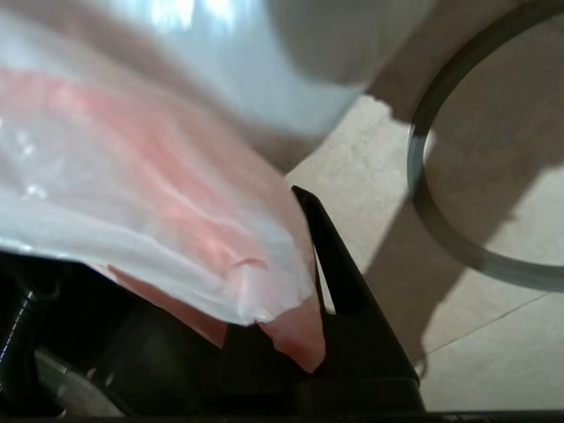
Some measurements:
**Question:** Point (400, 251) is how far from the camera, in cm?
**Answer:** Roughly 40.3 centimeters.

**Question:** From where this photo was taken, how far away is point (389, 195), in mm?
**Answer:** Somewhere near 368 millimeters.

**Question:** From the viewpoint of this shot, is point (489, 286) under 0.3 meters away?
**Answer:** No

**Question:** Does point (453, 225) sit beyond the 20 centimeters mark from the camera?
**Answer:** Yes

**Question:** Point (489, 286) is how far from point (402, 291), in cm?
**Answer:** I get 8.6 centimeters.

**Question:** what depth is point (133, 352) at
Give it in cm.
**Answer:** 26.2 centimeters, roughly.

